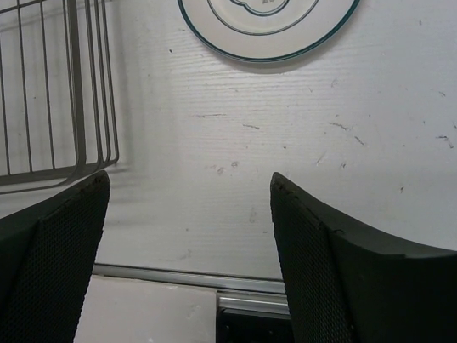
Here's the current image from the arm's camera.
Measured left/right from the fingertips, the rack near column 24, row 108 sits 20.8 cm left.
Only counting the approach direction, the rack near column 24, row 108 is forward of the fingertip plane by 19.9 cm.
